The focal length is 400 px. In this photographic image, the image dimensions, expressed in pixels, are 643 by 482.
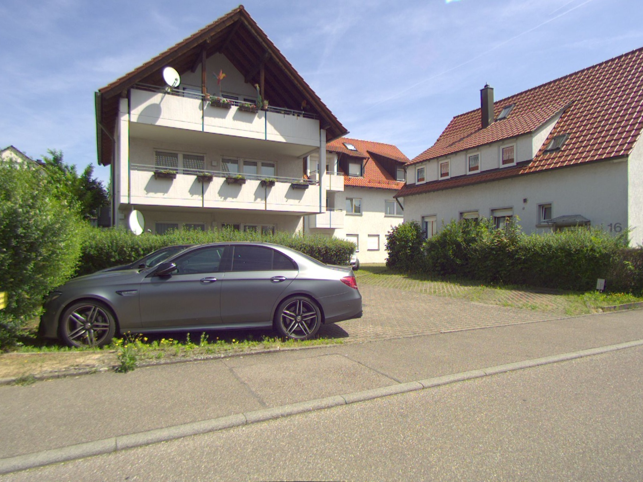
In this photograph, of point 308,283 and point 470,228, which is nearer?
point 308,283

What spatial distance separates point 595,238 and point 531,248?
1.77 m

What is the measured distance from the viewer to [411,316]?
8.10m

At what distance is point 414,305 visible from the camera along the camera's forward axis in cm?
976

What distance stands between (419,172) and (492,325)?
1623 cm

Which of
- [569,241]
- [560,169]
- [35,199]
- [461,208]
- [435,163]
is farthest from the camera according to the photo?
[435,163]

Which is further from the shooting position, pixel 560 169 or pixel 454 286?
pixel 560 169

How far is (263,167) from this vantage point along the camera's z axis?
18.7 metres

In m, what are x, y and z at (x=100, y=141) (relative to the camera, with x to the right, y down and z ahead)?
(-10.56, -4.54, 18.45)

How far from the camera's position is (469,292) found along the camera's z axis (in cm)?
1194

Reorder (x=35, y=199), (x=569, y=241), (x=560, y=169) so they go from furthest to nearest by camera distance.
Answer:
(x=560, y=169)
(x=569, y=241)
(x=35, y=199)

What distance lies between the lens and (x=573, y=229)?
1293 centimetres

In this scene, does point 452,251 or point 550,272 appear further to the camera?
point 452,251

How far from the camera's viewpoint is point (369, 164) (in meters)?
35.4

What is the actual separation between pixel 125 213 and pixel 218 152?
4.57 meters

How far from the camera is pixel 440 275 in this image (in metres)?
17.1

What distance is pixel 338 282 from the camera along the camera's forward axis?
6104 mm

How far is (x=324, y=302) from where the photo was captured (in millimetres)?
6005

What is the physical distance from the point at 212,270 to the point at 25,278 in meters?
2.41

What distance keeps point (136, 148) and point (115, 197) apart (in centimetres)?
246

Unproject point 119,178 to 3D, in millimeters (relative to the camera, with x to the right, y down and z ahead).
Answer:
(-6802, -2031, 13075)

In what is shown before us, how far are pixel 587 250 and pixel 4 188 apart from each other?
14.2m

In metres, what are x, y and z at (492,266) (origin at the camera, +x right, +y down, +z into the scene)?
(6.33, 0.92, 14.95)
